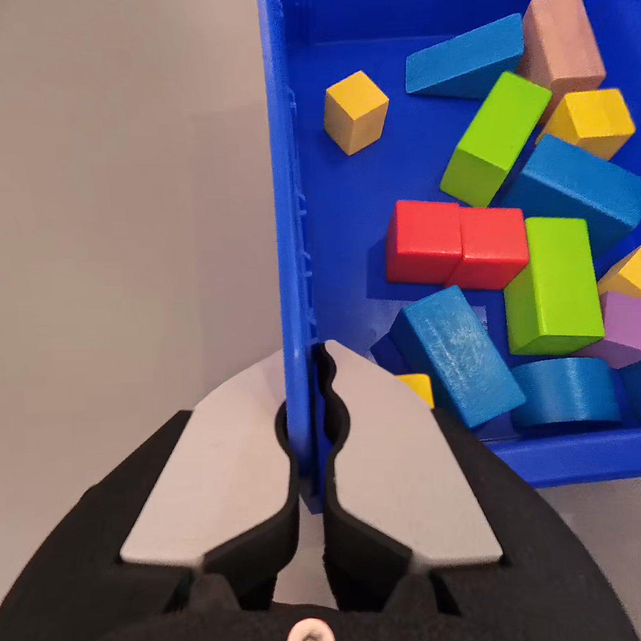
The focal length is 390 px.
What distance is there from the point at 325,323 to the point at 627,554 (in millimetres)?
184

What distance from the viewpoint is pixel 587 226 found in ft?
0.673

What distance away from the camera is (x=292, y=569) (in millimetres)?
174

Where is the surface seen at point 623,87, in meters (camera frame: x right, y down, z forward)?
(0.167, -0.125, 0.238)

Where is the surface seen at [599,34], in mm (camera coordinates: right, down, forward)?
(162, -162, 256)

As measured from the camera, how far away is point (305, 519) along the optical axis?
18.3 cm

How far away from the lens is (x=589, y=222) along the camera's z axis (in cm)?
20.3

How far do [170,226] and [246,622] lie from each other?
0.808 feet

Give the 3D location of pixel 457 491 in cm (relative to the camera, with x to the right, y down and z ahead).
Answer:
(2.6, 3.3, 7.0)

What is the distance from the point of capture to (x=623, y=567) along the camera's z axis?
0.562 feet

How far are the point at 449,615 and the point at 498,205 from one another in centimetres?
22.0

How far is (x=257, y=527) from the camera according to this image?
0.205ft

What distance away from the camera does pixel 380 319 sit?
20.6cm

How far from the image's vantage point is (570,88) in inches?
9.26

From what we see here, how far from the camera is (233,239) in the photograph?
25.1 cm

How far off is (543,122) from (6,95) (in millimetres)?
365
